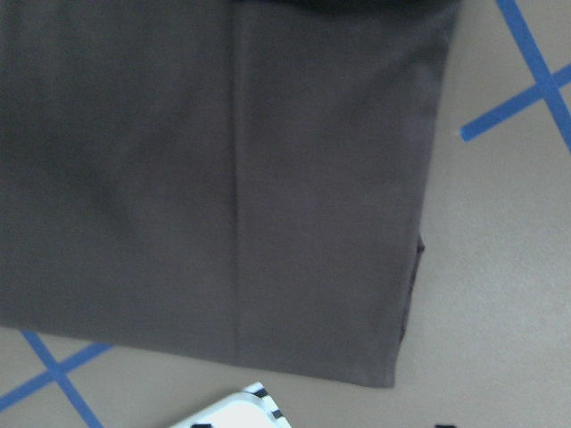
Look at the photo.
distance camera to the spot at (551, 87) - 262 millimeters
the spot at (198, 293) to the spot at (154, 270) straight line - 36 millimeters
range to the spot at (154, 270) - 298 millimeters
